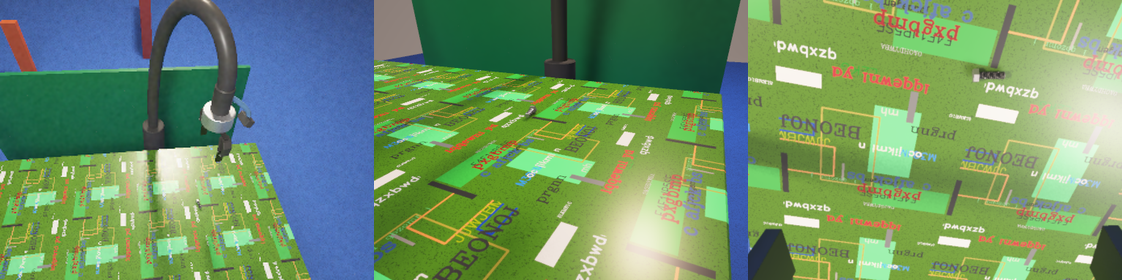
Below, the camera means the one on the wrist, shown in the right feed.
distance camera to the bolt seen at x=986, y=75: 317 mm
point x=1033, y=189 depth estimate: 408 mm
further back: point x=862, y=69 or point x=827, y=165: point x=827, y=165
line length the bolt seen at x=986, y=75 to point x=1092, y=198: 227 mm
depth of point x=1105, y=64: 319 mm
